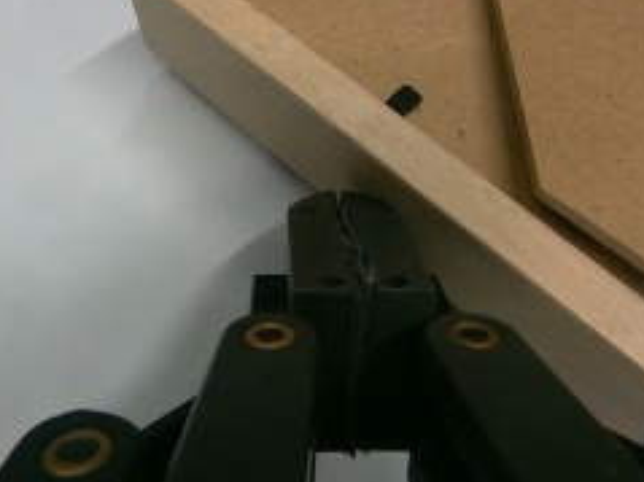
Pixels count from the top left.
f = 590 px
As seen in the photo, which lies farther from the camera: the spot at pixel [30, 98] or the spot at pixel [300, 74]?

The spot at pixel [30, 98]

Depth of the spot at pixel [548, 189] from the viewer? In millimeters, please.

100 mm

What's the range from the camera to the spot at pixel [478, 216]? In millimeters, please.

93 mm

